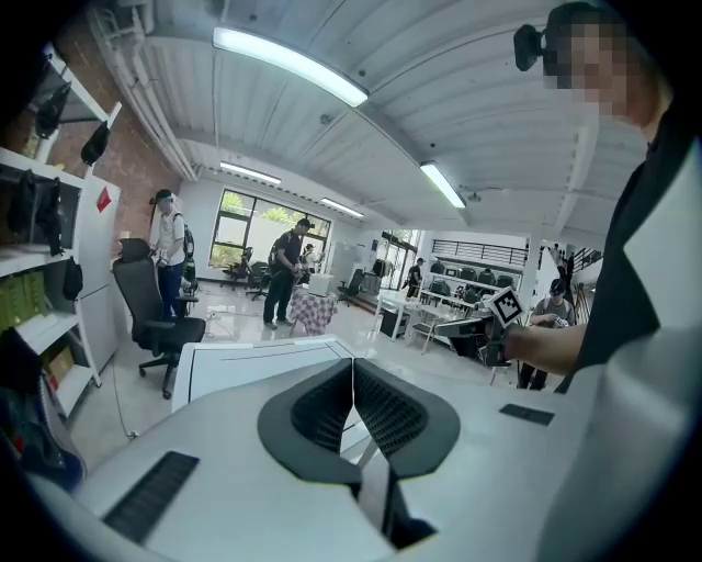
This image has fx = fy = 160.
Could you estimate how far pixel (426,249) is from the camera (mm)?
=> 5474 millimeters.
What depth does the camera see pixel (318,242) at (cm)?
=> 565.6 centimeters.
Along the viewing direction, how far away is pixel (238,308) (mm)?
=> 2746 millimeters.
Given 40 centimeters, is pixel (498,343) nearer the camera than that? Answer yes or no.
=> Yes.
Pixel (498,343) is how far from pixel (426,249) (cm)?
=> 584.7 centimeters.
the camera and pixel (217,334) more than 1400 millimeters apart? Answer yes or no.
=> Yes.
